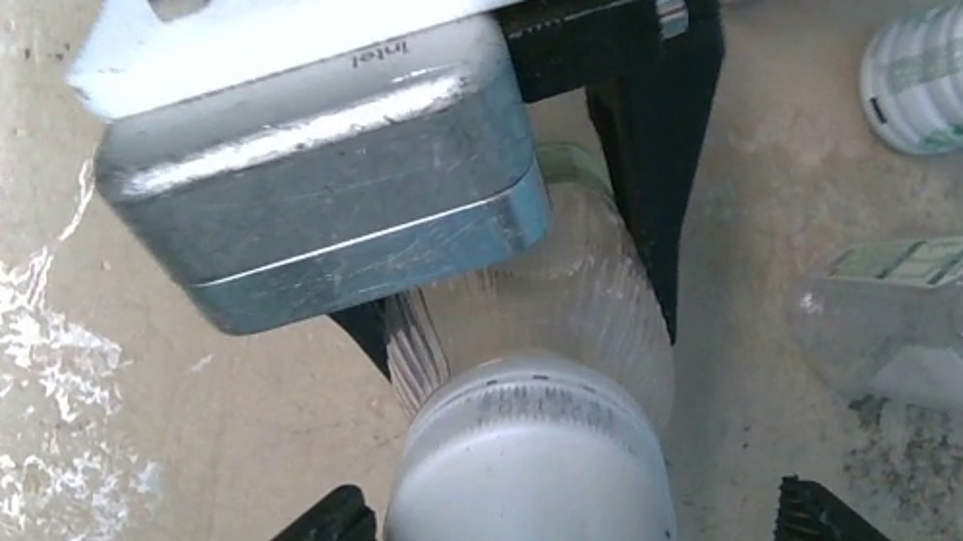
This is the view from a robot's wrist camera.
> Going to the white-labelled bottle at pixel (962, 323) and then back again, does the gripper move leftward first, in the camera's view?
no
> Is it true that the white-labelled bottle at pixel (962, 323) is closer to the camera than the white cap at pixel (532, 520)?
no
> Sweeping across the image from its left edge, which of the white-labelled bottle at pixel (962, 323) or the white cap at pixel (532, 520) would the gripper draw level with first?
the white cap
